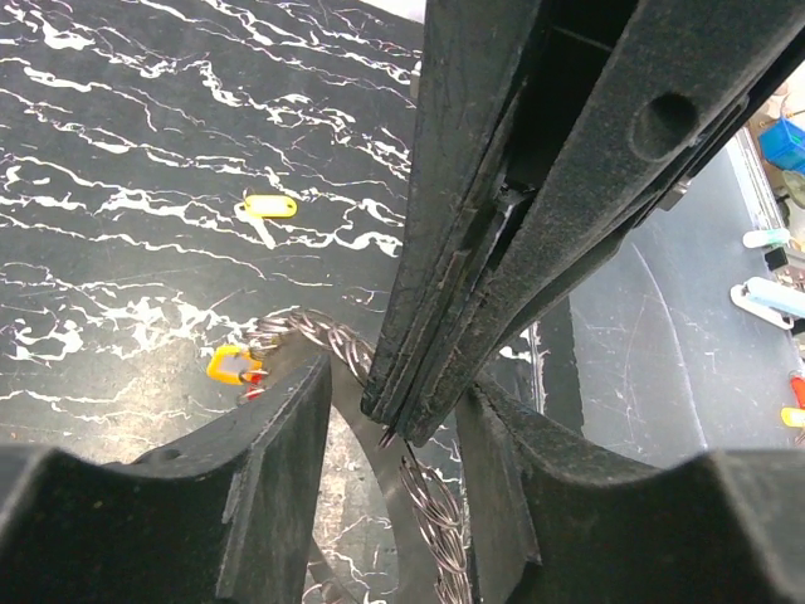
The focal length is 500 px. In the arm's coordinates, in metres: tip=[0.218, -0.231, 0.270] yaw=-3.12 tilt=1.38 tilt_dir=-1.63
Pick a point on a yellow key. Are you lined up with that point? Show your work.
Yellow key: pixel (260, 206)
Going straight down, the gripper lands at: (387, 368)
Gap right in the picture ≈ -0.034 m
Gap up in the picture ≈ 0.242 m
Picture right, in the arm's axes = (cos(yaw), sin(yaw)) = (cos(-3.12), sin(-3.12)) = (-1.000, -0.022)
Picture up, in the arm's axes = (-sin(yaw), cos(yaw)) = (0.022, -1.000)
Move = gap right · picture right + gap up · picture up = -0.034 · (-1.000, -0.022) + 0.242 · (0.022, -1.000) = (0.039, -0.241) m
Goal = tip + move = (0.218, -0.231) + (0.039, -0.241) = (0.257, -0.472) m
Distance to move = √(0.039² + (-0.241)²) = 0.244 m
Lined up (within 0.02 m)? 0.244 ≥ 0.02, so no
